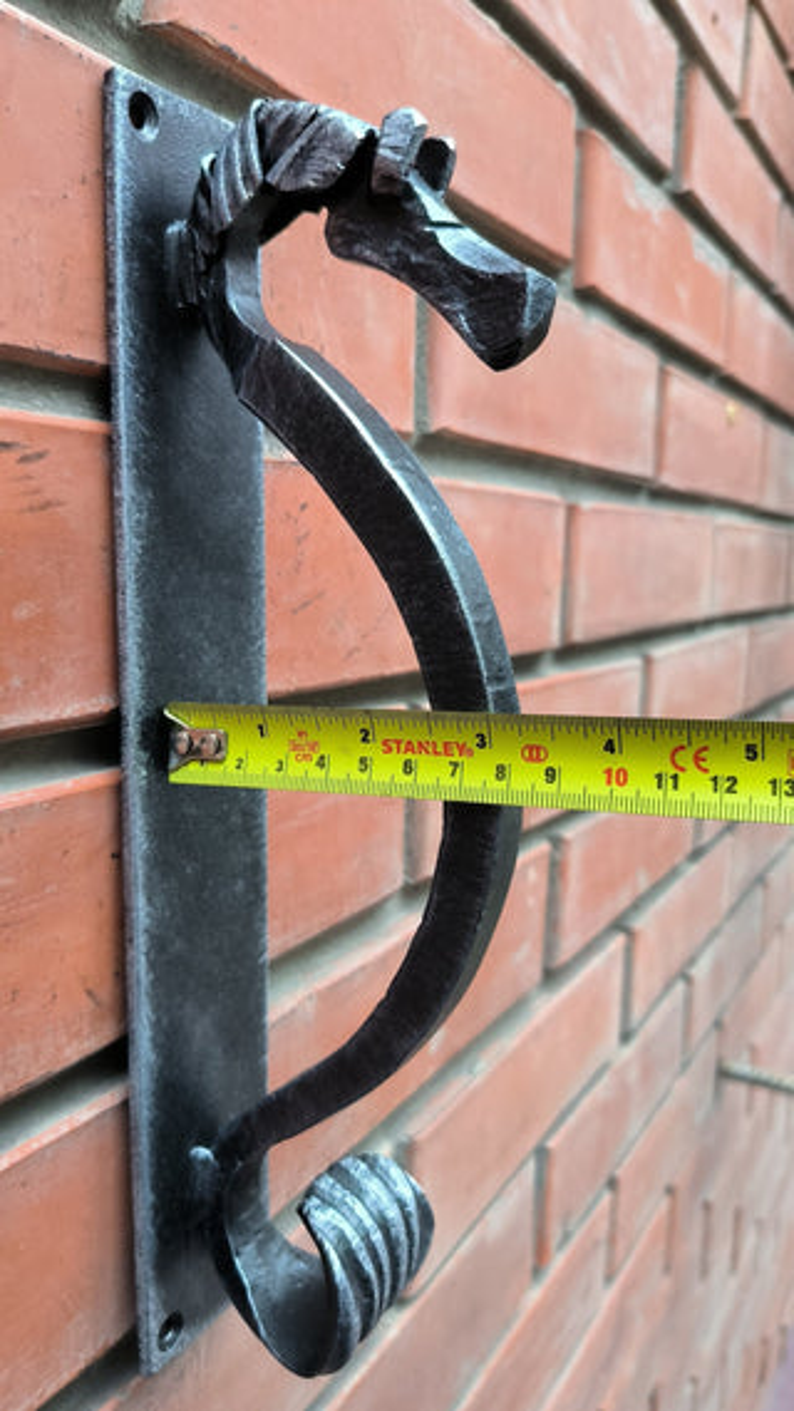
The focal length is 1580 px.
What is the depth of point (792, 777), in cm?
34.5
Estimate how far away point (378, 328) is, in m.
0.465
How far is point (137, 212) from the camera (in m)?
0.360
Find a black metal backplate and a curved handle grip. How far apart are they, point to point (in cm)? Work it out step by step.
Black metal backplate: at (157, 665), depth ≈ 37.1 cm
Curved handle grip: at (450, 660), depth ≈ 33.4 cm
Offset in the image plane ≈ 6.7 cm
Depth offset = 37.1 − 33.4 = 3.7 cm
Total distance = √(offset in the image plane² + depth offset²) = √(6.7² + 3.7²) = 7.7 cm
